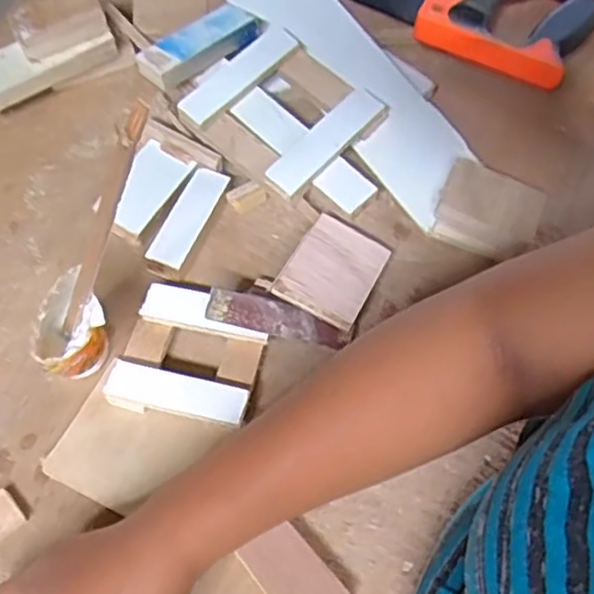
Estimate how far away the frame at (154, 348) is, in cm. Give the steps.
Edge pixels: (110, 370), (246, 412)
Physical size ≈ 9.6 cm
Size in the image = sqrt((246 - 110)^2 + (412 - 370)^2) = 142 px
Focal length ≈ 690 px
Distance = focal length * physical size / size in the image = 690 * 9.6 / 142 = 46.6 cm
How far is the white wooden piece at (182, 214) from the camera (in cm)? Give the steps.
Edge pixels: (214, 171), (160, 265)
Physical size ≈ 8.1 cm
Size in the image = sqrt((214 - 160)^2 + (265 - 171)^2) = 108 px
Distance = focal length * physical size / size in the image = 690 * 8.1 / 108 = 51.8 cm
